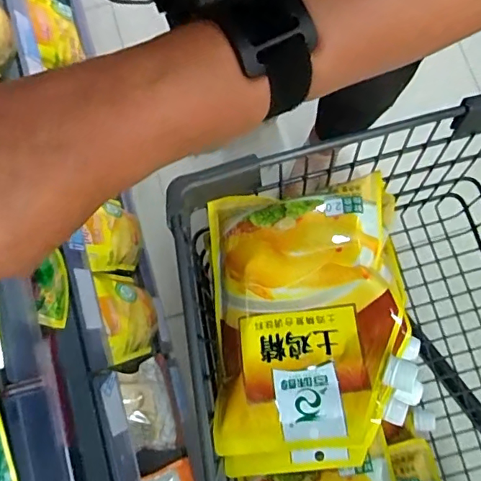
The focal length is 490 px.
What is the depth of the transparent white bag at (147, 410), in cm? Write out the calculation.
Opposite edges: (145, 360), (166, 450)
Real span ~ 15.5 cm
Span in pixels = sqrt((166 - 145)**2 + (450 - 360)**2) = 92 px
Distance = focal length * real span / span in pixels = 490 * 15.5 / 92 = 82.6 cm
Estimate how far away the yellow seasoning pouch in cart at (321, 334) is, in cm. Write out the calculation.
Opposite edges: (312, 194), (312, 463)
Real span ~ 21.4 cm
Span in pixels = 463 - 194 = 269 px
Distance = focal length * real span / span in pixels = 490 * 21.4 / 269 = 39.0 cm
